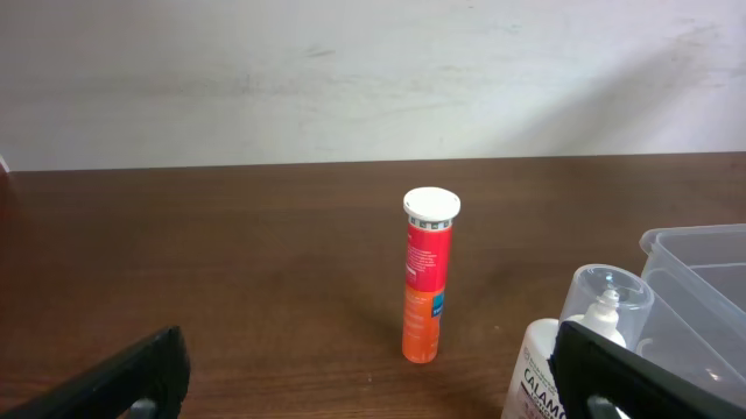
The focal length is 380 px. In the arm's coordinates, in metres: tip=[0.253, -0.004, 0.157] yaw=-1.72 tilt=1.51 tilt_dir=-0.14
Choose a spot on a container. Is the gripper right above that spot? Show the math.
Container: pixel (692, 336)
Going straight down, the gripper lands: below the image
Gap right in the image ≈ 0.202 m
Gap up in the image ≈ 0.103 m
Image right, in the arm's axes = (cos(yaw), sin(yaw)) = (cos(-1.72), sin(-1.72)) = (-0.149, -0.989)
Image up, in the arm's axes = (-sin(yaw), cos(yaw)) = (0.989, -0.149)
Move = gap right · image right + gap up · image up = 0.202 · (-0.149, -0.989) + 0.103 · (0.989, -0.149) = (0.072, -0.215) m
Goal = tip + move = (0.253, -0.004) + (0.072, -0.215) = (0.325, -0.219) m
Length of the move = √(0.072² + (-0.215)²) = 0.227 m
Lined up (within 0.02 m)? 0.227 ≥ 0.02, so no
